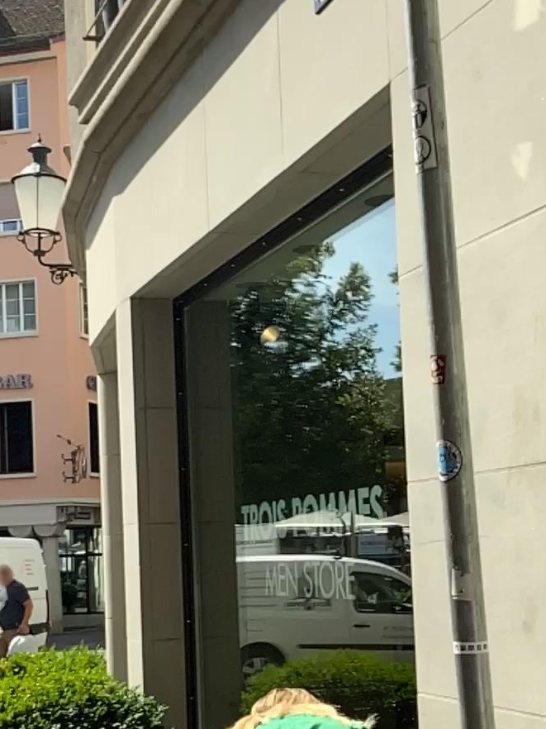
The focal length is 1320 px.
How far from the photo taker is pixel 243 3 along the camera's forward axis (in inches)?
154

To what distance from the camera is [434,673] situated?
2605 mm

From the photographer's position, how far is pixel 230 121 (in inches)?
159

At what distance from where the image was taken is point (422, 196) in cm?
239

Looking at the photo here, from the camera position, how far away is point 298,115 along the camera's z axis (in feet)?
11.7

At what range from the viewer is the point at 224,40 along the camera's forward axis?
13.3 feet

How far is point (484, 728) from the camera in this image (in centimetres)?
254

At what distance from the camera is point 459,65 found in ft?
8.34
